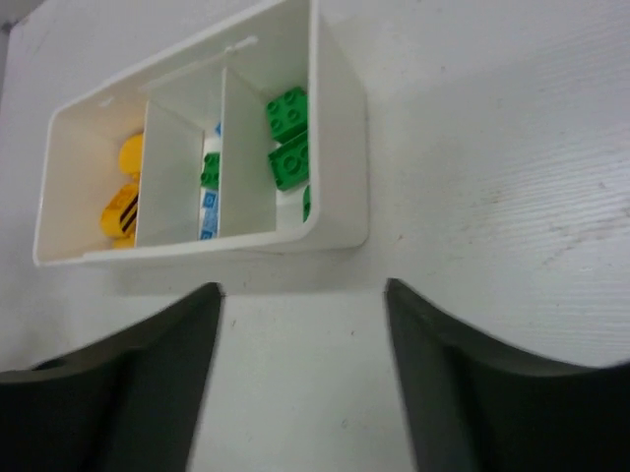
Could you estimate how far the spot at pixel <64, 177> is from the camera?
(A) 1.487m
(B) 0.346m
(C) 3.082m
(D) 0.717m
(B)
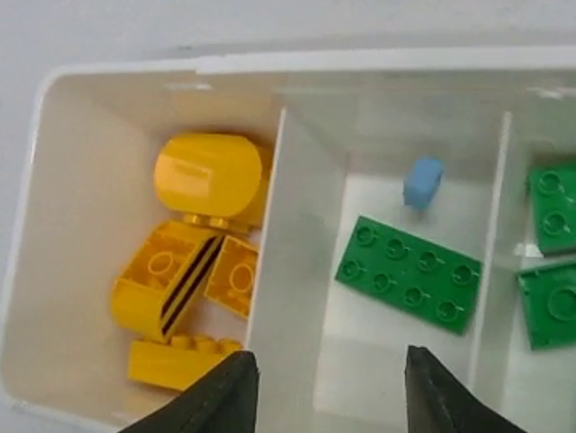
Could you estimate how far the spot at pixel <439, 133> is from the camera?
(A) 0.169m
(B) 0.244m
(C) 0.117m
(B)
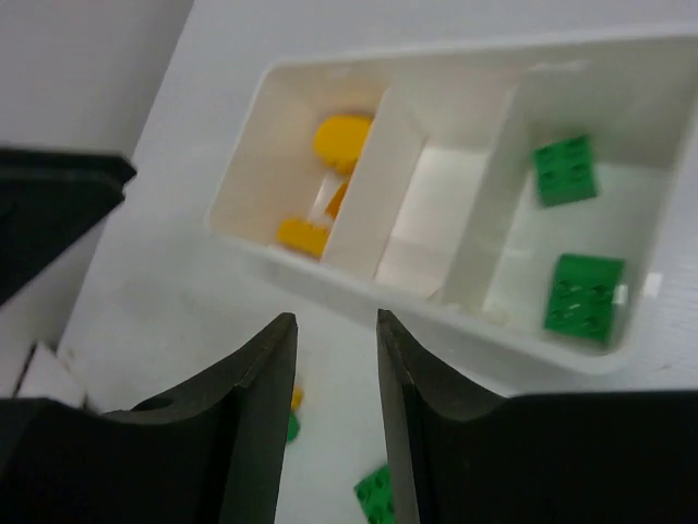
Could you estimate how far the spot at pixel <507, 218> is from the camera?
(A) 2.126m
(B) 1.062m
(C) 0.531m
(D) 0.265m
(D)
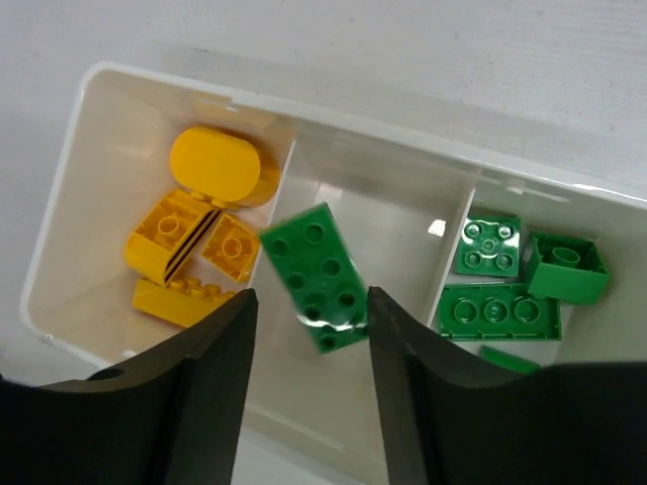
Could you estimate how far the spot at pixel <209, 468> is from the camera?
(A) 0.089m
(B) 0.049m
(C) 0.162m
(A)
